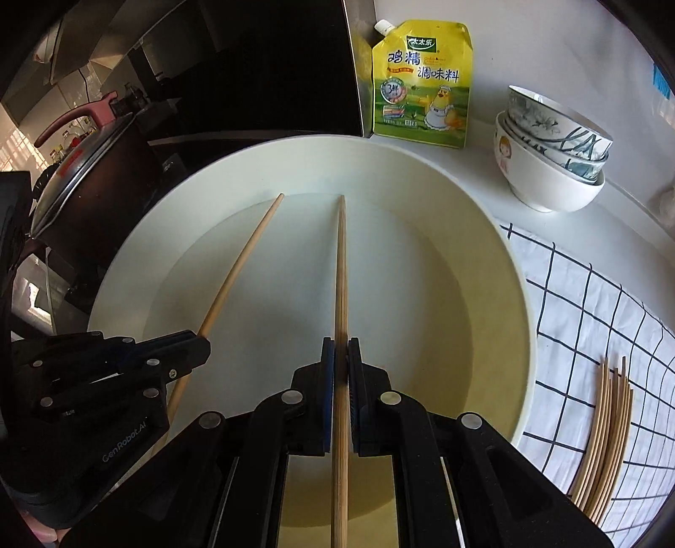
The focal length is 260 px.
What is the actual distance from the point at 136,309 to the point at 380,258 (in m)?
0.22

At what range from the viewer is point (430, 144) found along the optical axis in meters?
0.29

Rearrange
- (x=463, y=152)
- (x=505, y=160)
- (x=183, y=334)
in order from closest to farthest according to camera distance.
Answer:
(x=183, y=334) < (x=505, y=160) < (x=463, y=152)

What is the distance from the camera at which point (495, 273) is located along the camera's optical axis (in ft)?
0.39

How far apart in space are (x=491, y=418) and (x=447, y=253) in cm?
11.4

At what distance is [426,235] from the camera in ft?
0.60

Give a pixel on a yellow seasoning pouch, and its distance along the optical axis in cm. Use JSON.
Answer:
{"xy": [422, 84], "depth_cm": 23.4}

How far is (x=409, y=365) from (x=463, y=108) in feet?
0.99

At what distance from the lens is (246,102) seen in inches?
12.23

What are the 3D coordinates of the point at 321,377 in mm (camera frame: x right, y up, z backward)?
(-6, -32, -86)

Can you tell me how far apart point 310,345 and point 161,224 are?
0.17m

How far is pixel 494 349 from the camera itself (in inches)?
4.62

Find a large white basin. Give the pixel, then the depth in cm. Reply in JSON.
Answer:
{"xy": [498, 253], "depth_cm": 11.5}

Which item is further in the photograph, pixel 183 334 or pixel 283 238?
pixel 283 238

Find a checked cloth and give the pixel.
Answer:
[591, 304]

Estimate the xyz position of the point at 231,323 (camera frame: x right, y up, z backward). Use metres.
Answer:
(-0.078, -0.026, -0.175)

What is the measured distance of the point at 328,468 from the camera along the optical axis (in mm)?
122

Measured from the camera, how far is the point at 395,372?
14.6 cm

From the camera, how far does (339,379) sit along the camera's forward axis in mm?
108

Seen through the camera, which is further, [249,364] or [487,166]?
[487,166]
